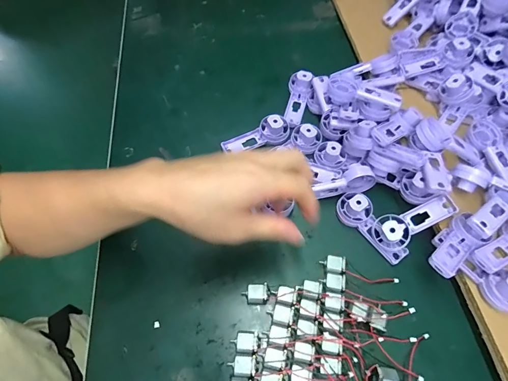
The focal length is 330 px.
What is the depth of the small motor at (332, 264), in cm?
35.8
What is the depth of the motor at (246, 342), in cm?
32.0
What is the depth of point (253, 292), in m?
0.335
